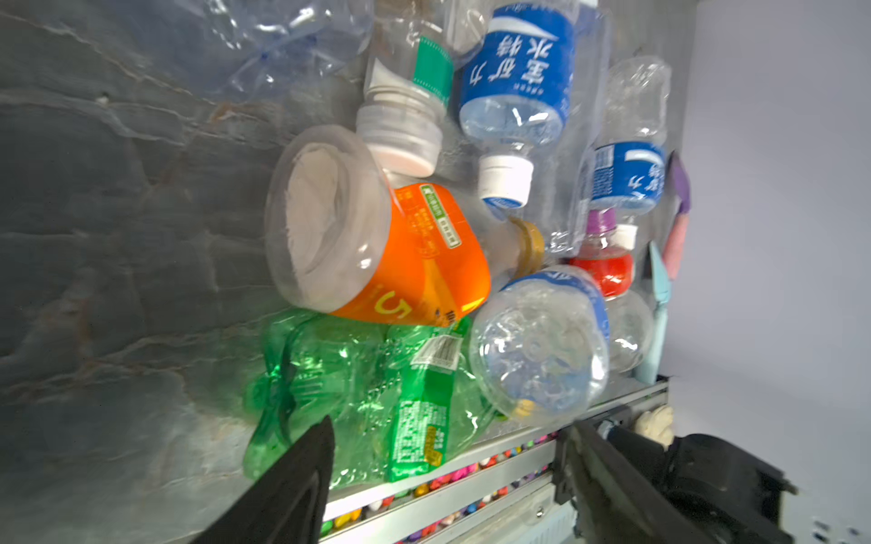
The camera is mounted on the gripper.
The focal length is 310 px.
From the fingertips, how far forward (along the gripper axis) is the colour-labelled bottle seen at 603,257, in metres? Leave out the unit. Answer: 0.178
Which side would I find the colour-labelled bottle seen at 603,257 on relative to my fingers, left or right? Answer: right
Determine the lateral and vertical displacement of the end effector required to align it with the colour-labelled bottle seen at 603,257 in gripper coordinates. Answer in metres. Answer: 0.144 right; 0.024 down
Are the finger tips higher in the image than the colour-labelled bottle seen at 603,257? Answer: no
